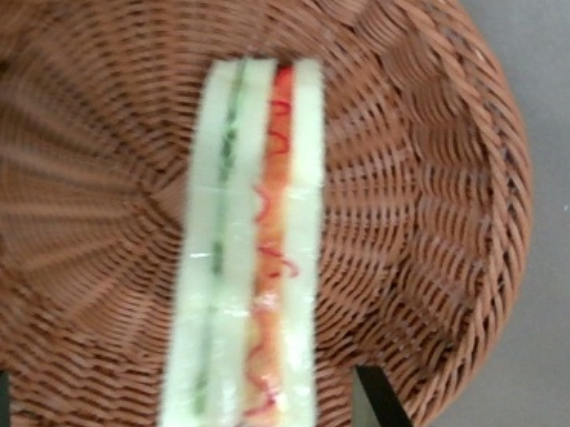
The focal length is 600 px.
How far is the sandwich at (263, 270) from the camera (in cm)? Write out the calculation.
Physical size ≈ 5.0 cm
Opposite edges: (180, 260), (317, 277)
Apparent size = √((317 - 180)² + (277 - 260)²) = 138 px
Distance = focal length · physical size / apparent size = 600 · 5.0 / 138 = 21.7 cm
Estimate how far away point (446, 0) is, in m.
0.21
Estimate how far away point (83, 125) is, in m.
0.28
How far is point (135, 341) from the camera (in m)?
0.32
